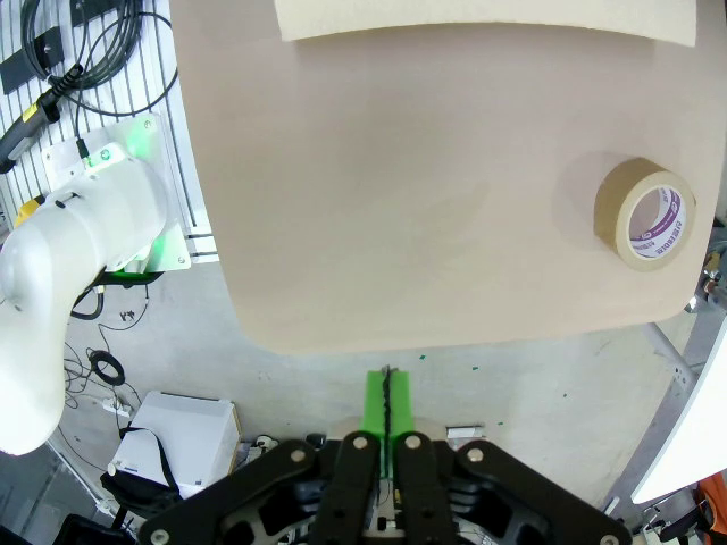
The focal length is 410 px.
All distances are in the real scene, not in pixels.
1. Give an estimate of the distance between the spot at (117, 453) and the spot at (331, 368).
About 40.9 in.
2. Which is more close to camera, the spot at (674, 151) or the spot at (331, 368)?
The spot at (674, 151).
3. How far off is the spot at (117, 453) from whoever took this picture?
About 56.1 in.
4. If I'm looking through this camera, how far away is the spot at (496, 169)?
About 14.3 in.
5. Depth estimate for the spot at (128, 33), please.
About 15.7 in.
